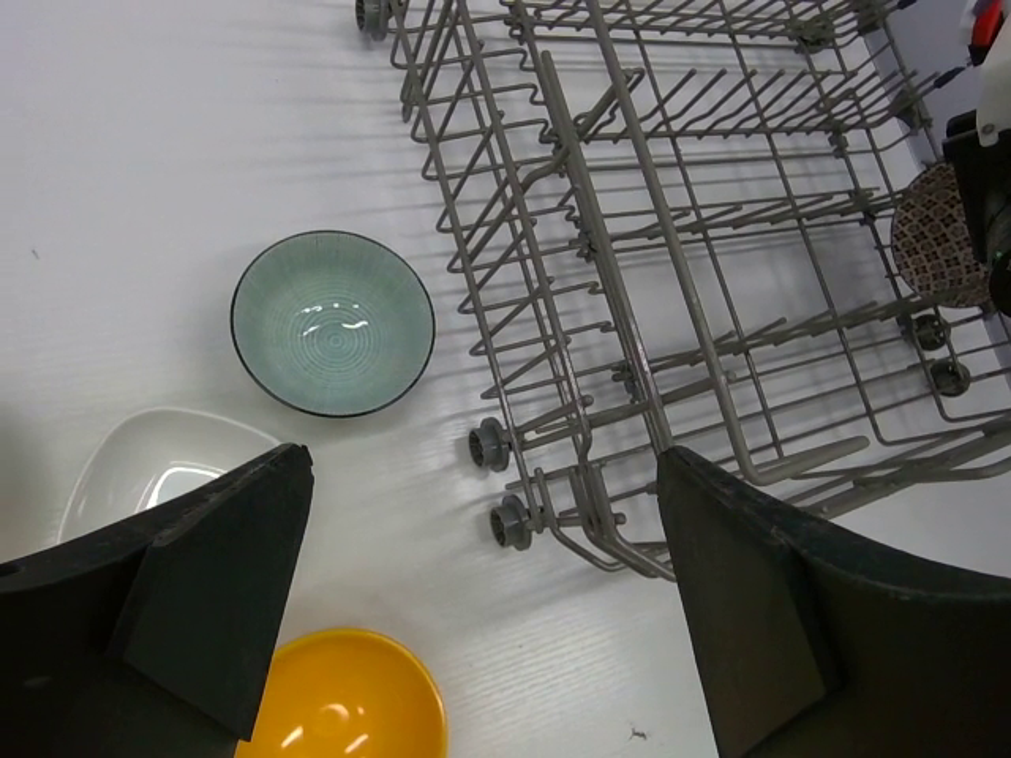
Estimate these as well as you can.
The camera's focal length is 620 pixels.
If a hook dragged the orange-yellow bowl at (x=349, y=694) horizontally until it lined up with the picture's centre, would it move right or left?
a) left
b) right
b)

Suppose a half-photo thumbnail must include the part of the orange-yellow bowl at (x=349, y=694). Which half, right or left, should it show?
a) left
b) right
a)

